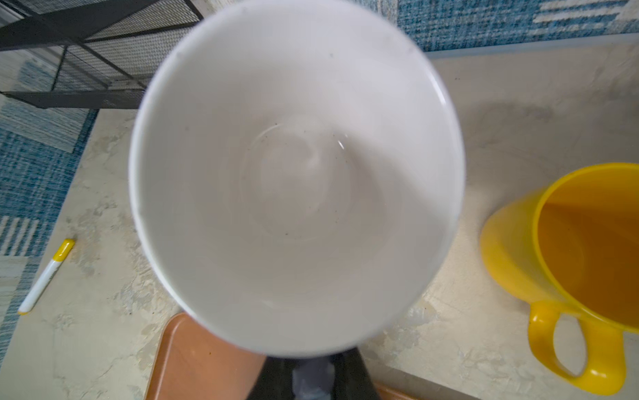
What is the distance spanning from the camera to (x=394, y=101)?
69 millimetres

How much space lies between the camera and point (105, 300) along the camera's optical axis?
349 millimetres

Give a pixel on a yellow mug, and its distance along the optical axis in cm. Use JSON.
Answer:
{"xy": [576, 243], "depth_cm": 19.8}

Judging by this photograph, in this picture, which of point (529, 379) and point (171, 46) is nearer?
point (529, 379)

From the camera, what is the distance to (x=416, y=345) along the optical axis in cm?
22.2

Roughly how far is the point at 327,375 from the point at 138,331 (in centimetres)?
38.1

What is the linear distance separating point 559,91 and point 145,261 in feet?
1.786

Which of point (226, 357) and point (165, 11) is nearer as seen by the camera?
point (226, 357)

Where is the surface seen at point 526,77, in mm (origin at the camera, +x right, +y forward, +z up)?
(216, 248, 120)

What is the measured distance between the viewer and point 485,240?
8.15 inches

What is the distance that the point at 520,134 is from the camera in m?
0.238

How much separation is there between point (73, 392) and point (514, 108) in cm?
66.1

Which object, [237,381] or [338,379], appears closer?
[338,379]

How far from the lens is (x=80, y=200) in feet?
1.393

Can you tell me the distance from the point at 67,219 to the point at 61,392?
0.265 meters

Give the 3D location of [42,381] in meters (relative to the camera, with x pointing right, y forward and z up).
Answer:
(-0.430, 0.350, -0.263)

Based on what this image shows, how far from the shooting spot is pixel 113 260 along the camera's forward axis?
362mm

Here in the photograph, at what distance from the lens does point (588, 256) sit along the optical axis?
193mm
